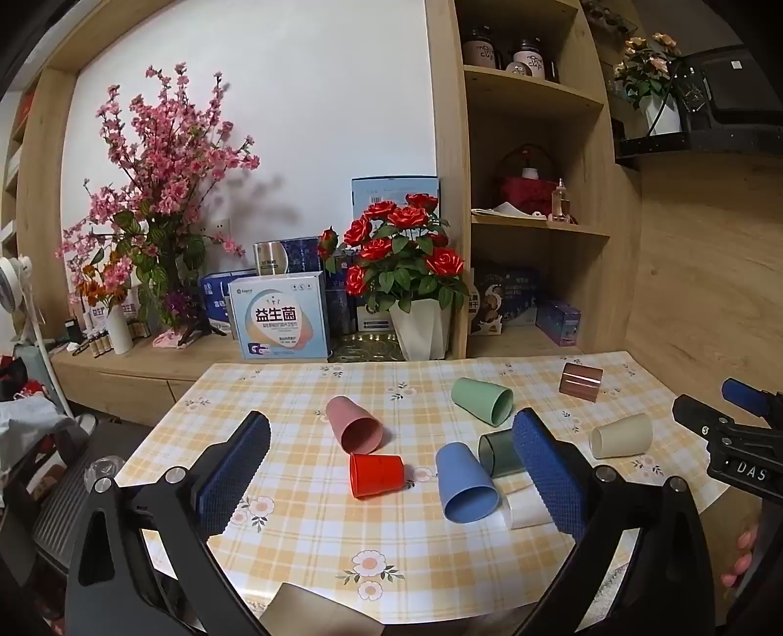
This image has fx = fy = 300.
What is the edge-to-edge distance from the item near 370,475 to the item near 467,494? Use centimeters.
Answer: 5
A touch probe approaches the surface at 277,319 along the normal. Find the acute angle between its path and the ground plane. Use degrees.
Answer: 0
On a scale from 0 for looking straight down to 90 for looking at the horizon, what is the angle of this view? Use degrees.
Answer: 70
